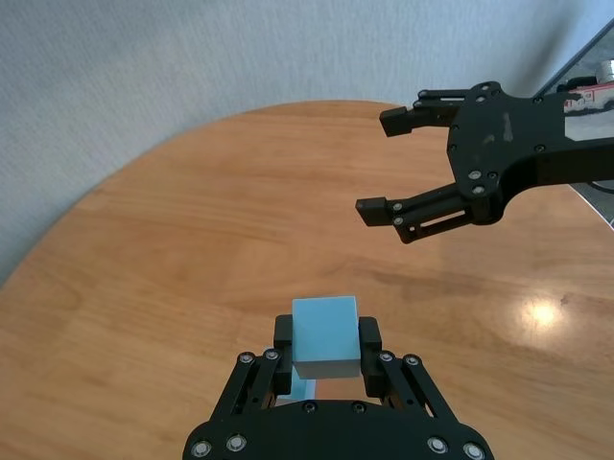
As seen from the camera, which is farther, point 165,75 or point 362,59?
point 362,59

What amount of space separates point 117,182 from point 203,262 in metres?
0.192

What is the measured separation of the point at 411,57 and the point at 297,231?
23.88 inches

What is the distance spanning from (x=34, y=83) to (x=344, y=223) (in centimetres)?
34.5

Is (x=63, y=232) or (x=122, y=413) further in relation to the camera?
(x=63, y=232)

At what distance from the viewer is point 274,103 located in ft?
1.983

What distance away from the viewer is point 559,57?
57.73 inches

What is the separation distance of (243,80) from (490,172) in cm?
44.3

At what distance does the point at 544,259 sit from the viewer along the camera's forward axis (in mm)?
307

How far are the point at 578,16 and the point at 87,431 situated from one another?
6.038 feet

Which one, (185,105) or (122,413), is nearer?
(122,413)

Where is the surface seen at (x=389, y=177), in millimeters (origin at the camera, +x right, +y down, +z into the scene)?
(90, -58, 392)

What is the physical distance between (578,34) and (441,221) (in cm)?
180.1

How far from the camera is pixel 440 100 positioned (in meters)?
0.245

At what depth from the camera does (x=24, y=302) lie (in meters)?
0.379

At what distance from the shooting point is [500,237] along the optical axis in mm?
327

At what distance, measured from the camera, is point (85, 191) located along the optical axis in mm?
469

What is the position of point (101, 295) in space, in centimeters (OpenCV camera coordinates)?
(-19.7, 6.1, 36.6)

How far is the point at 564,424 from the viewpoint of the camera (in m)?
0.237

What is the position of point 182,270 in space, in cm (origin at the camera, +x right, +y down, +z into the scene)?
(-11.7, 3.6, 36.7)

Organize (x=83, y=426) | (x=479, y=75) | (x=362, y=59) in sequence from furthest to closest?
1. (x=479, y=75)
2. (x=362, y=59)
3. (x=83, y=426)

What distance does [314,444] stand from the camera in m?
0.099

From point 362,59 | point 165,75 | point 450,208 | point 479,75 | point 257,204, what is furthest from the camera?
point 479,75
